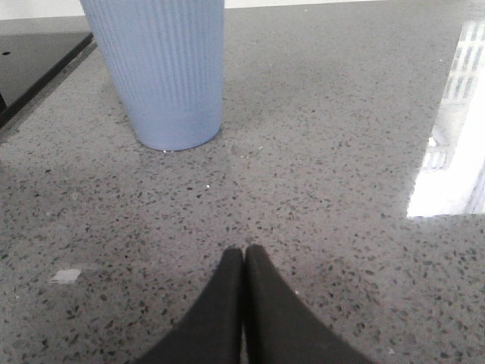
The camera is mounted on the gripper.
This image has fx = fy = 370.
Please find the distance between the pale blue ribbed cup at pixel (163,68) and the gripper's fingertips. about 0.123 m
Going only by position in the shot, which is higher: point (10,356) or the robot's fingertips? the robot's fingertips
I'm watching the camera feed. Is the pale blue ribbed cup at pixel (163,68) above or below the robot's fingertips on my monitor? above
